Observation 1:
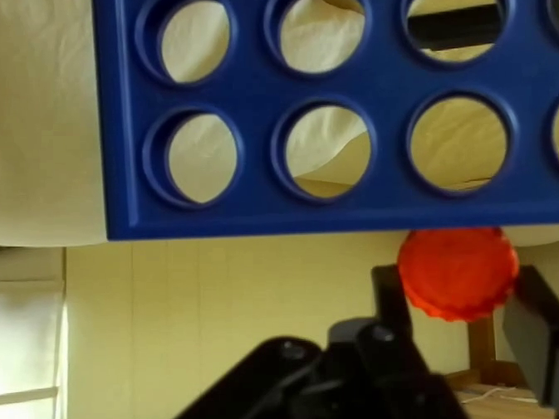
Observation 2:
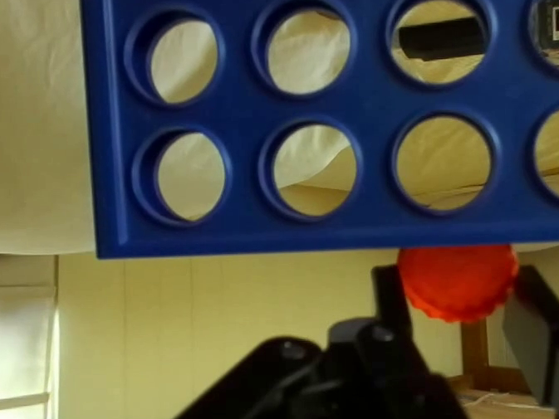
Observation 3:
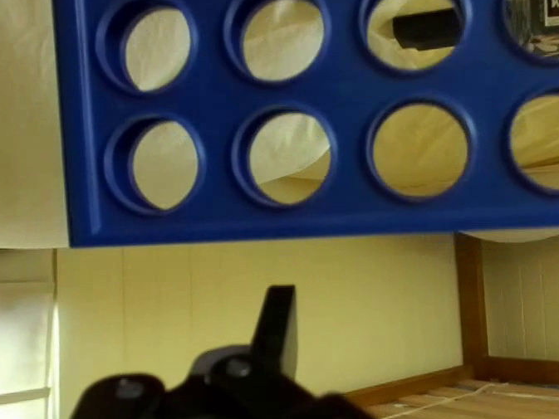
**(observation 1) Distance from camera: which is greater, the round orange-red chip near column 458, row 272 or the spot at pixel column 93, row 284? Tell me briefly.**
That's the spot at pixel column 93, row 284.

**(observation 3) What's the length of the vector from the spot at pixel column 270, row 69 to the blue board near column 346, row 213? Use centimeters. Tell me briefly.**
Around 38 cm, point to point.

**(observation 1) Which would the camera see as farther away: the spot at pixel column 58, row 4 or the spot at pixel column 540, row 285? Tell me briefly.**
The spot at pixel column 58, row 4 is more distant.

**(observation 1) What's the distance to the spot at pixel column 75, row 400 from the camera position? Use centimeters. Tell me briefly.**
Close to 132 cm.

